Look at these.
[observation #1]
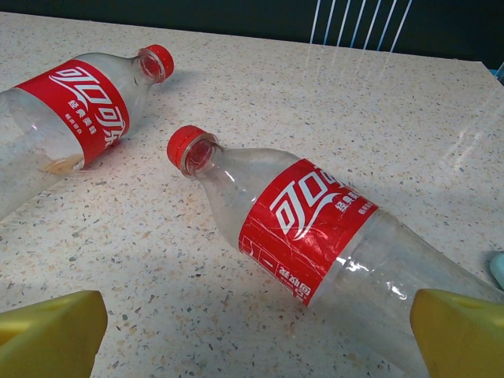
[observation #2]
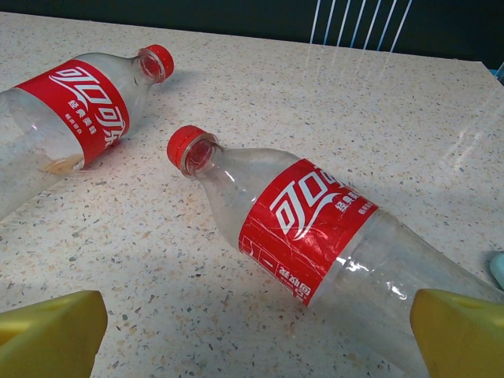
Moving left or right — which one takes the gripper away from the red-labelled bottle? left
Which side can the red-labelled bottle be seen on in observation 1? right
